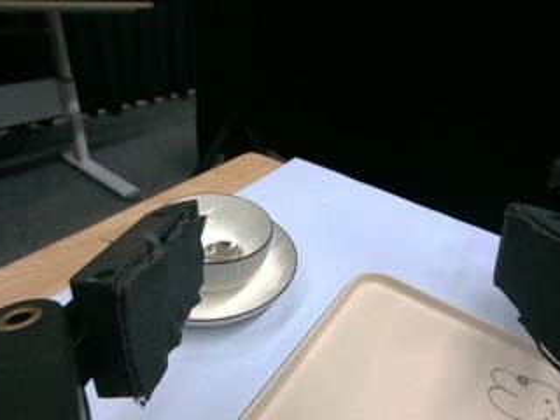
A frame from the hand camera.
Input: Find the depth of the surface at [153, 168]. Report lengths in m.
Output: roughly 1.91 m
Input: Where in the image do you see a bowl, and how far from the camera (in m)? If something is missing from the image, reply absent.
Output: [228, 240], 0.42 m
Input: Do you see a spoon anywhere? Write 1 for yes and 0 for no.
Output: 0
